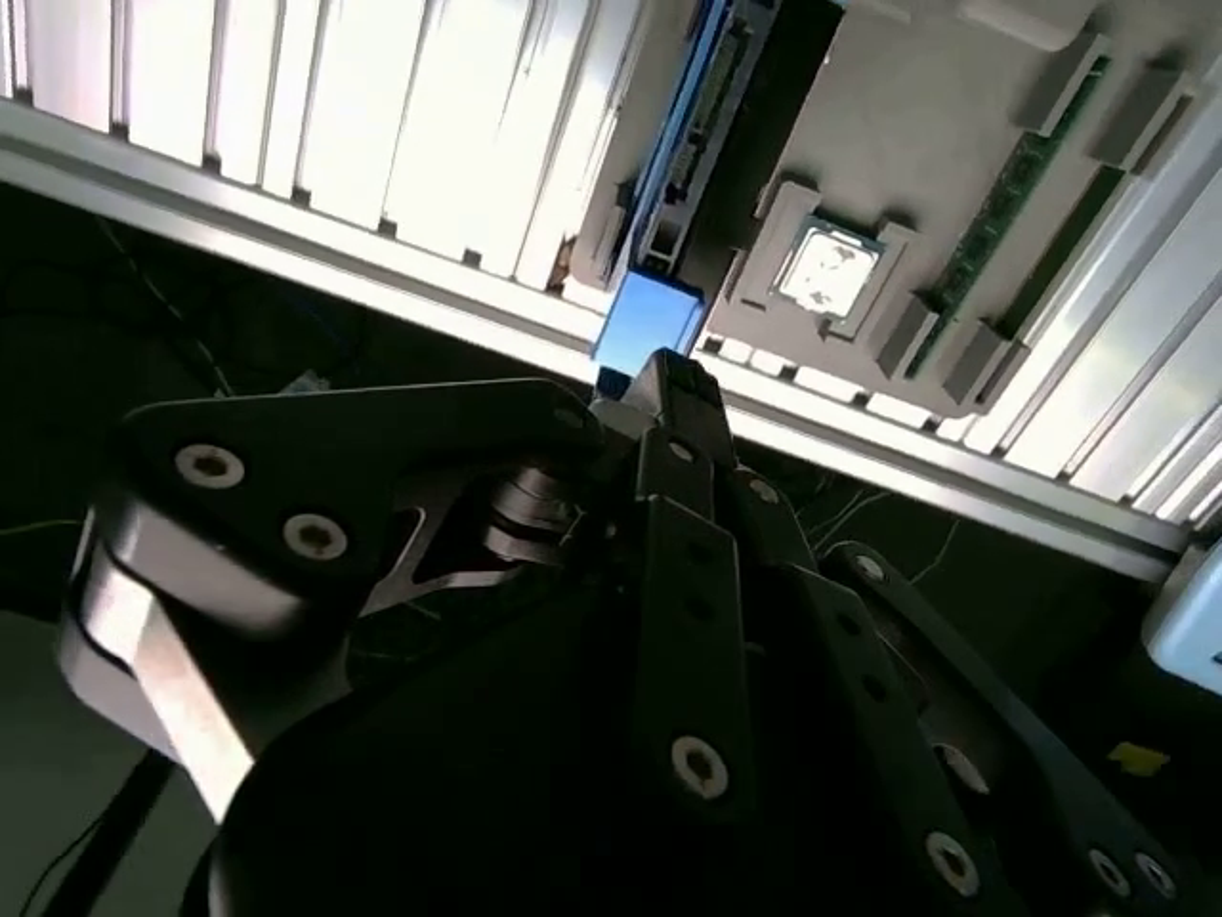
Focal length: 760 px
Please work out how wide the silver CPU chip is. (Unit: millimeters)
36
